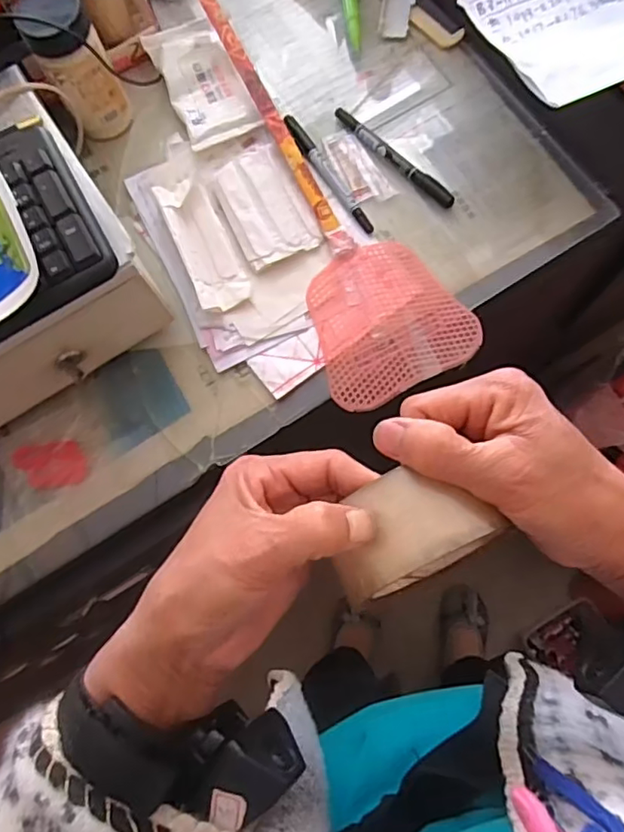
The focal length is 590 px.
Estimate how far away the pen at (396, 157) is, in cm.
52.0
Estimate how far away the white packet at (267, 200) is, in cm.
50.6
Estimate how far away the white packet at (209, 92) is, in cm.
54.3
